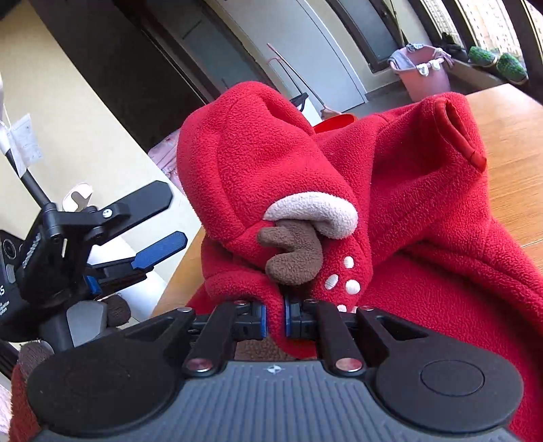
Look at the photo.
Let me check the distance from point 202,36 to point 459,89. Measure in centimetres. 225.3 centimetres
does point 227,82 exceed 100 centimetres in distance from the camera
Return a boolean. True
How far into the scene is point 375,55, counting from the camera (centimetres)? 172.6 centimetres
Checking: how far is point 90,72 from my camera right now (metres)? 2.082 metres
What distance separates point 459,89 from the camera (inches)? 46.1 inches
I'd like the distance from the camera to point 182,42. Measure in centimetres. 121.6 centimetres
